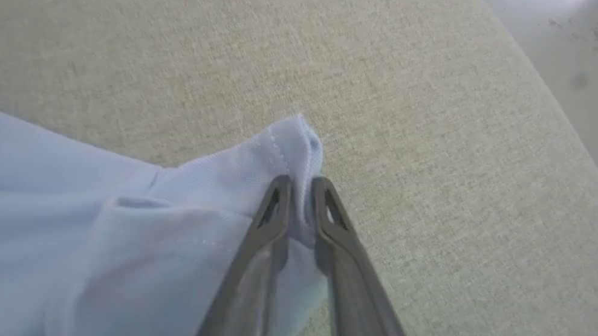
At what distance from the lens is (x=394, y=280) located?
119 mm

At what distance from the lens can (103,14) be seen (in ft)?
0.431

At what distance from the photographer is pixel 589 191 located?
151 millimetres

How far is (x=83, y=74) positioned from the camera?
0.398ft

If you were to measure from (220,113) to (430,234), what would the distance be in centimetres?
10.4

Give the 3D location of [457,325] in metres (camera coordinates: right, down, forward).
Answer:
(0.063, 0.062, 0.120)

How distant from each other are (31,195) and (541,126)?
240 mm

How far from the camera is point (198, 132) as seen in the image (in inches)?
4.77

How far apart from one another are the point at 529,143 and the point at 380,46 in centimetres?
9.2

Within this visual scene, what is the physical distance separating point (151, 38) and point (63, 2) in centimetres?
4.8

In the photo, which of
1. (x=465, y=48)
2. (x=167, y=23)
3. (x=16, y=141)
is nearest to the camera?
(x=16, y=141)

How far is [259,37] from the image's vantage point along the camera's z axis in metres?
0.144

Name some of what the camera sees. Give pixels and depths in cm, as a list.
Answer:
- garment [53, 211]: 10.7 cm

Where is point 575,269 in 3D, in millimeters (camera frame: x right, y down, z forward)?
(127, 47, 136)

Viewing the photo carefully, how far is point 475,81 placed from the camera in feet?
0.532

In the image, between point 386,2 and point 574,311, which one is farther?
point 386,2

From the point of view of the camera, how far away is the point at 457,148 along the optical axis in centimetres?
14.5
